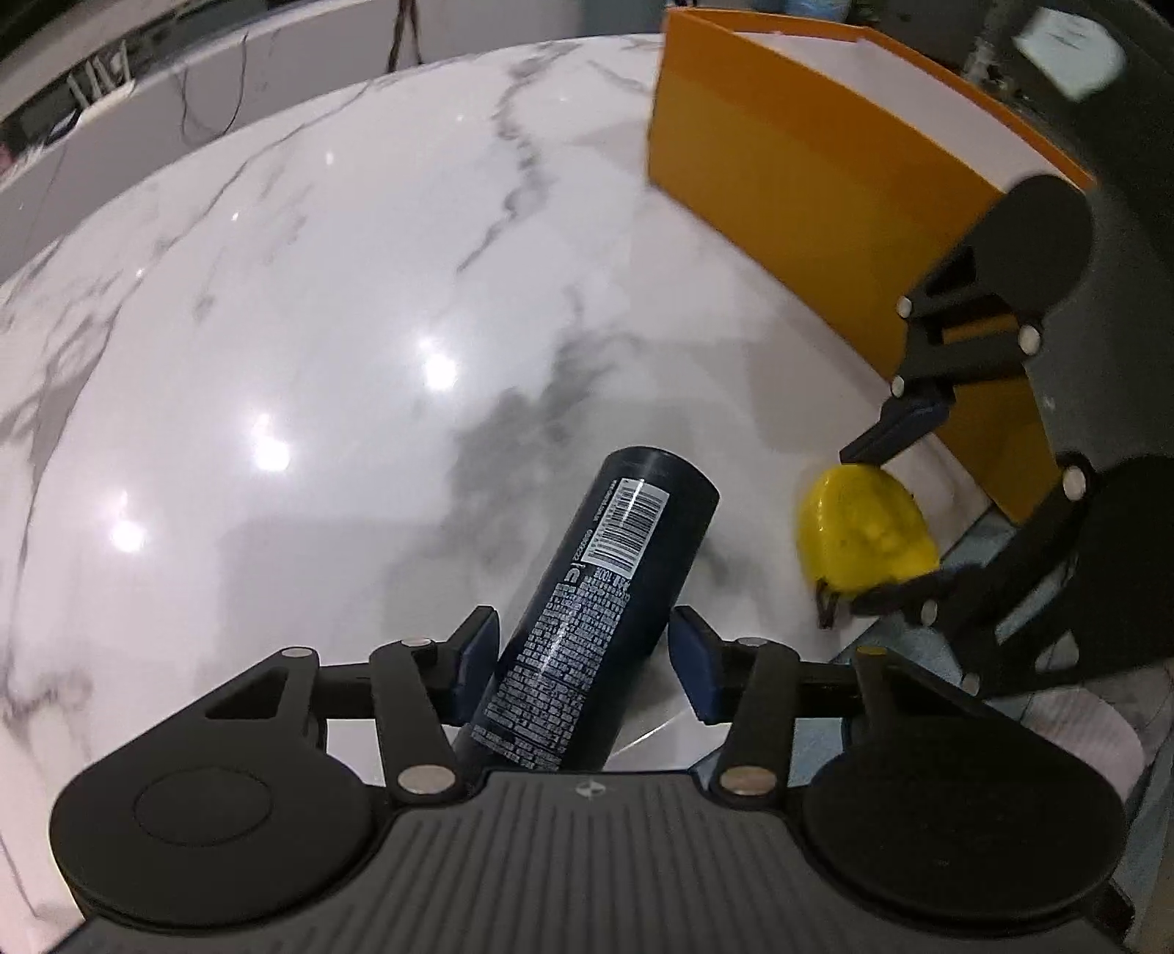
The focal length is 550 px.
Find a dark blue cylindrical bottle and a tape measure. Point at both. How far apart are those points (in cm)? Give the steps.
Dark blue cylindrical bottle: at (610, 580), depth ≈ 13.8 cm
Tape measure: at (866, 529), depth ≈ 17.3 cm
Offset in the image plane ≈ 9.2 cm
Depth offset = 17.3 − 13.8 = 3.5 cm
Straight-line distance = √(offset in the image plane² + depth offset²) = √(9.2² + 3.5²) = 9.8 cm
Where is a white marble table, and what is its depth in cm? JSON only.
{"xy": [309, 353], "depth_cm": 22.1}
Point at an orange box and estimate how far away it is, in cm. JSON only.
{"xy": [830, 177], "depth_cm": 20.1}
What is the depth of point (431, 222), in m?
0.267
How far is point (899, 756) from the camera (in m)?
0.058
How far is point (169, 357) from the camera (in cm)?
21.8
